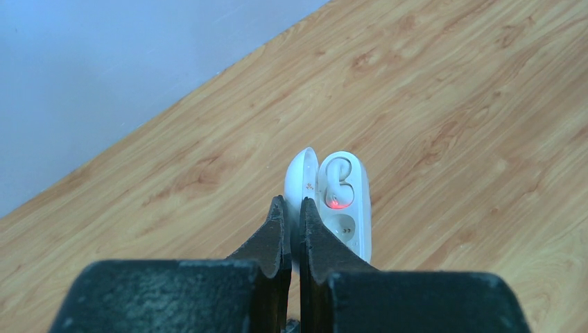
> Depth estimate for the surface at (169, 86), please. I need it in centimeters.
47.5
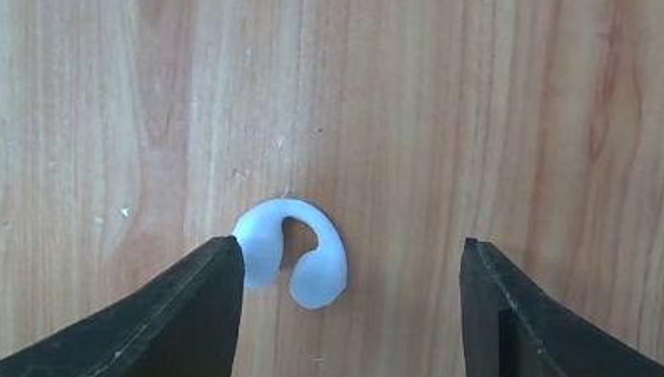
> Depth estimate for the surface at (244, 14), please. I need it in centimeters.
16.0
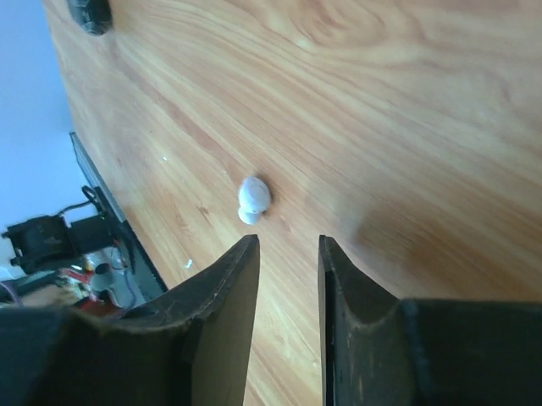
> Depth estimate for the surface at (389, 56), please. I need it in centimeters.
10.8
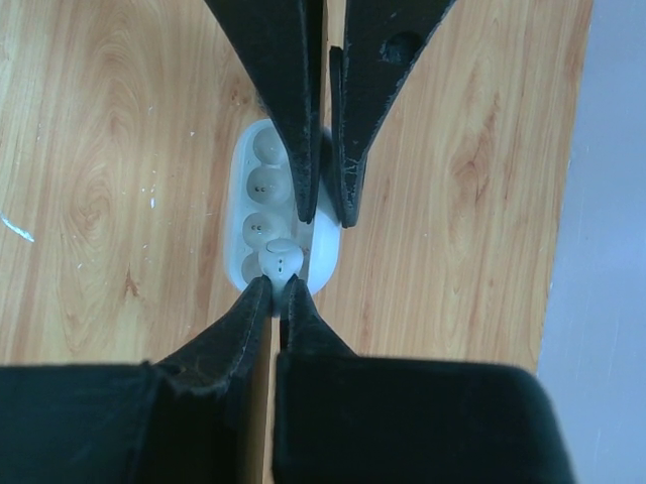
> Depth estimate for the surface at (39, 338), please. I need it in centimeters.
33.5
